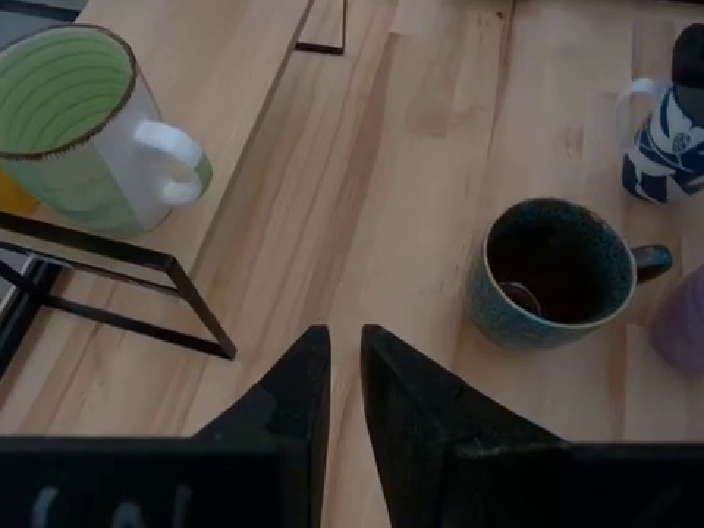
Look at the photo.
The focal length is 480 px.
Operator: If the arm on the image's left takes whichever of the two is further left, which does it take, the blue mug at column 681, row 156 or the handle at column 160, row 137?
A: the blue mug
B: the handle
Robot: B
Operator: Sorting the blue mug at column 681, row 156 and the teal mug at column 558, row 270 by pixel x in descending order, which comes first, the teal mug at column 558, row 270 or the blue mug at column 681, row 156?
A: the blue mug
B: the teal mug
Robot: A
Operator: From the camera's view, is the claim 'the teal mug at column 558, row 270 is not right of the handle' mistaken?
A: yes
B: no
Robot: A
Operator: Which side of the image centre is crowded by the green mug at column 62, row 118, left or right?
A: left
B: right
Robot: A
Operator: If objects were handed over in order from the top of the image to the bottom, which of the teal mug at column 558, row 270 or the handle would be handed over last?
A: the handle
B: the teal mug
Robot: B
